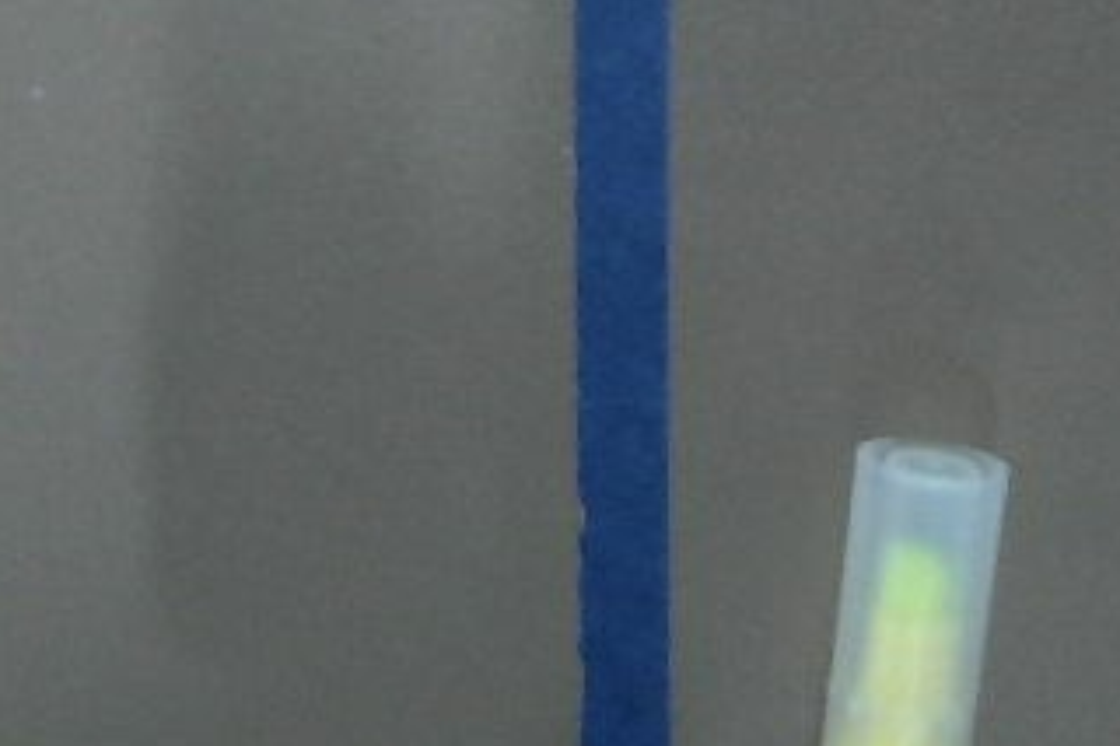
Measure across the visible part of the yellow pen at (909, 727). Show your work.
Physical size ~ 1.5 cm
Opposite edges: (828, 717), (970, 735)
Apparent size = sqrt((970 - 828)**2 + (735 - 717)**2) = 143 px
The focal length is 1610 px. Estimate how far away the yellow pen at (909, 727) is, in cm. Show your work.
Depth = focal length * physical size / apparent size = 1610 * 1.5 / 143 = 16.9 cm
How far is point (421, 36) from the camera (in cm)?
17.3
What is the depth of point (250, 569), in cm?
18.1
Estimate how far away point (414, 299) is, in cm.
17.7
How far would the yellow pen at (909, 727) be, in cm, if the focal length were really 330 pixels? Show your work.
Depth = focal length * physical size / apparent size = 330 * 1.5 / 143 = 3.5 cm
